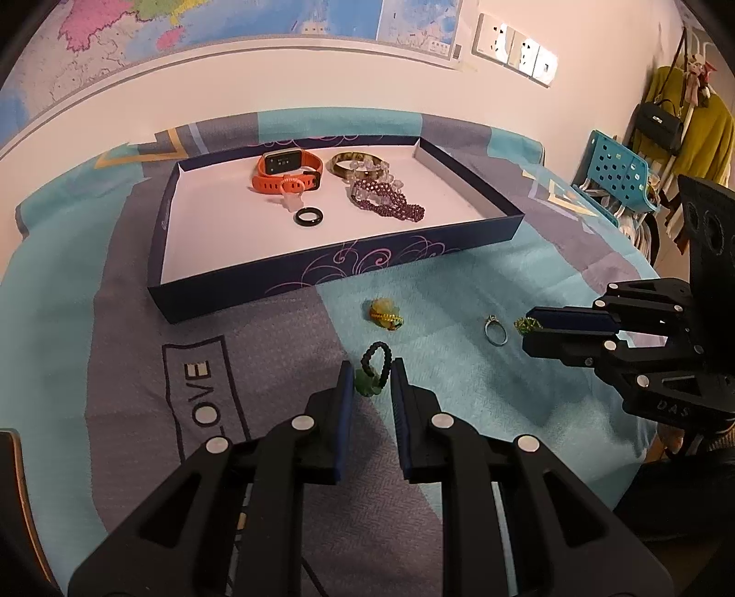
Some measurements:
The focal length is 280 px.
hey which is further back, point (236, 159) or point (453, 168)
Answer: The farther one is point (453, 168).
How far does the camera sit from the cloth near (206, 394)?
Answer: Maybe 11.9 cm.
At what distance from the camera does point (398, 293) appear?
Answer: I'd say 18.3 cm.
